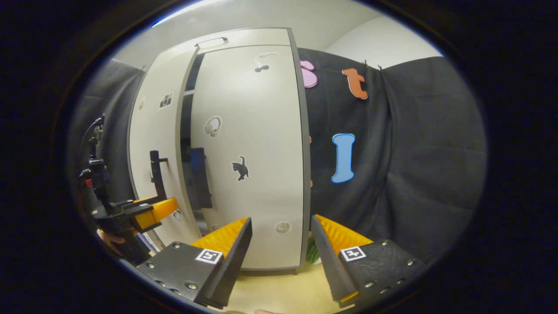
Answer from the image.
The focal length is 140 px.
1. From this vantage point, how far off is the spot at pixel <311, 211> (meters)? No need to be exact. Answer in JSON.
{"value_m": 0.71}
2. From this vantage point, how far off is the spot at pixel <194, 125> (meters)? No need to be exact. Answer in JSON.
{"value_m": 0.26}
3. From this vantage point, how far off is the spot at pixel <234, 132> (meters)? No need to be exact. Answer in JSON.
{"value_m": 0.28}
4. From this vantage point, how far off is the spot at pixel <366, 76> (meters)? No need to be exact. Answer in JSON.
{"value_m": 0.64}
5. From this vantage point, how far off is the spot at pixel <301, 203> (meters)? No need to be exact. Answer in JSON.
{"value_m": 0.31}
